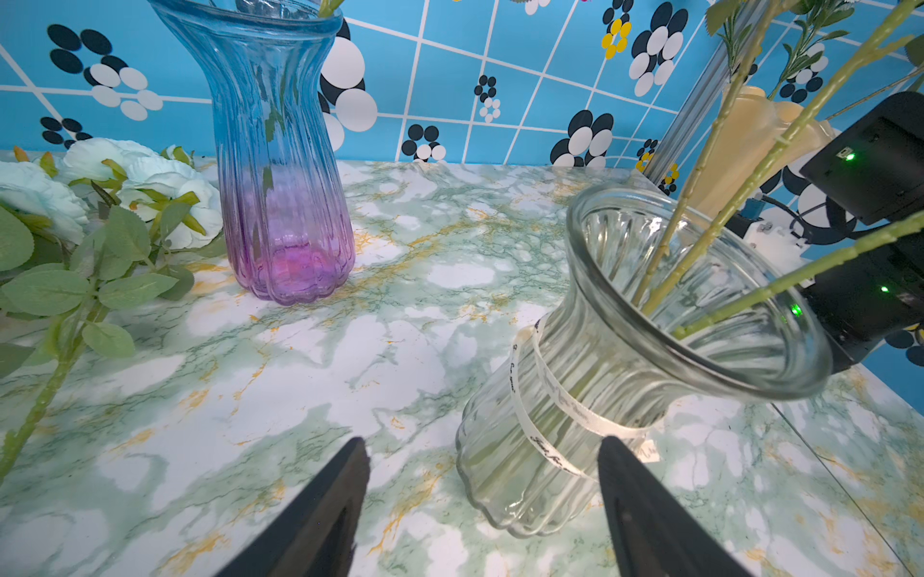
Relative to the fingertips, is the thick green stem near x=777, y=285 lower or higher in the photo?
higher
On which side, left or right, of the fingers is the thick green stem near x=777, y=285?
right
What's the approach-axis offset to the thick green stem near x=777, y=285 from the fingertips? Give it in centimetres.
5.0
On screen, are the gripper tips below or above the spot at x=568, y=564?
above
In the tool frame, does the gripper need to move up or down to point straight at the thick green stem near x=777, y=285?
up
